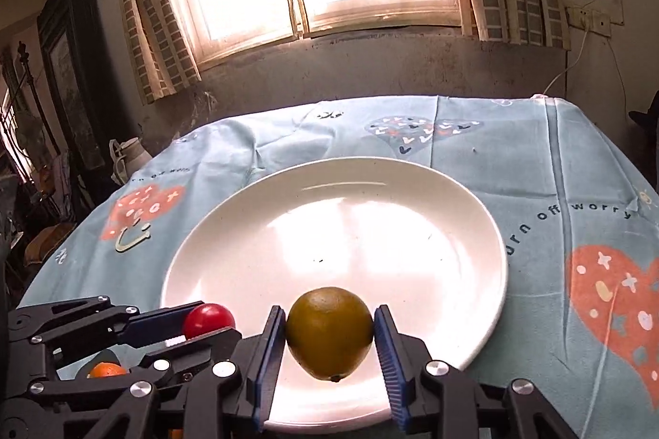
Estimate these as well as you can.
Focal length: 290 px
Would 'it's to the left of the red tomato @ <210, 316>' be a correct hint for locating the yellow-green fruit @ <329, 325> in this photo?
No.
Which word wrongly describes where the orange fruit @ <102, 370> is relative to the red tomato @ <210, 316>, right or left?
Right.
To shift the view from the yellow-green fruit @ <329, 325> toward the orange fruit @ <102, 370>, should the camera pan right or left?
Left.
